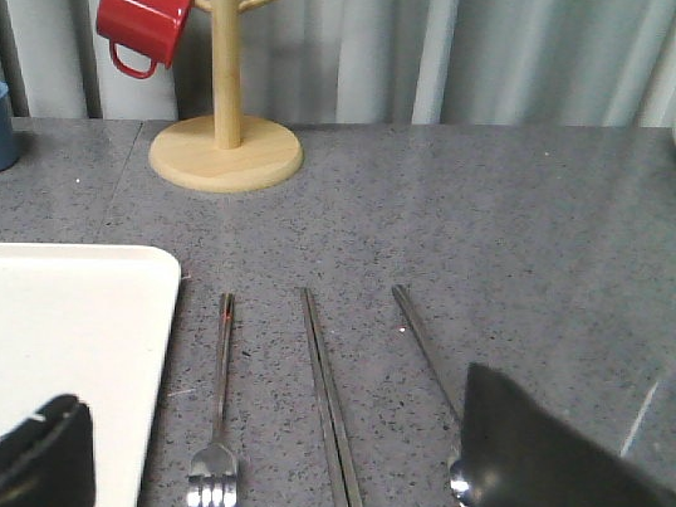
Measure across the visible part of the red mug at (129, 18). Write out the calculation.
Real span ~ 6.9 cm
Edges: (98, 7), (178, 36)
Apparent span = sqrt((178 - 98)**2 + (36 - 7)**2) = 85 px
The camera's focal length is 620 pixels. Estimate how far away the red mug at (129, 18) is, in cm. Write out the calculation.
Distance from the camera = focal length * real span / apparent span = 620 * 6.9 / 85 = 50.3 cm
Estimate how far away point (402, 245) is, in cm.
49.2
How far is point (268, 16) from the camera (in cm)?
64.2
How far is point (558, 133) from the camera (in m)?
0.670
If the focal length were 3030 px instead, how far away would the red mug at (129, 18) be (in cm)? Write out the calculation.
Distance from the camera = focal length * real span / apparent span = 3030 * 6.9 / 85 = 246.0 cm
